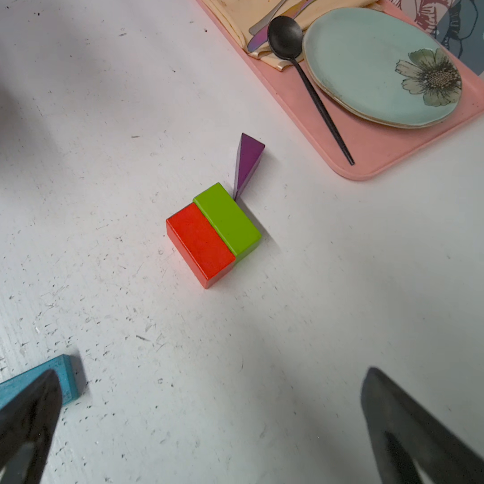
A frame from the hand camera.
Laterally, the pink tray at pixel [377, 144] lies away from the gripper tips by 184 mm right.
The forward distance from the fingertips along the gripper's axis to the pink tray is 277 mm.
